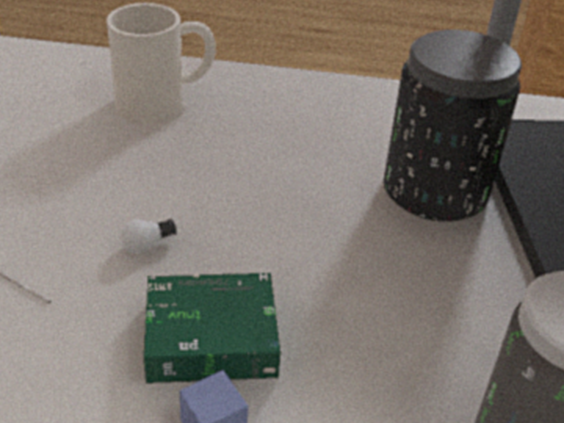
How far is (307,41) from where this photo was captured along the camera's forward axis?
9.155ft

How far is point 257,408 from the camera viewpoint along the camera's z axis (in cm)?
48.4

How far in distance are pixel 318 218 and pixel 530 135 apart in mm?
224

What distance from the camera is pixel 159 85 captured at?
0.697 meters

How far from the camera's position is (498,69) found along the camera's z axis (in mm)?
561

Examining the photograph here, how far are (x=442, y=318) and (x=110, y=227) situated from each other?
263 millimetres

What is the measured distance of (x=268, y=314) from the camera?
50.9 centimetres

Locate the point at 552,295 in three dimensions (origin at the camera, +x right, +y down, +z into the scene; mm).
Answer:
(140, 43, 404)

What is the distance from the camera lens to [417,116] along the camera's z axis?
0.578 meters

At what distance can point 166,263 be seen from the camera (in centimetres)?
57.8

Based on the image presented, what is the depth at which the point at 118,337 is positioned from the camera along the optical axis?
521 millimetres

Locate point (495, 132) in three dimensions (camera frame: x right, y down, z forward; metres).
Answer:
(0.159, -0.059, 0.577)

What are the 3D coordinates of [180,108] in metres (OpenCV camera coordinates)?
(-0.098, -0.099, 0.739)

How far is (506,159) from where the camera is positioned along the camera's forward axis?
67.5 cm
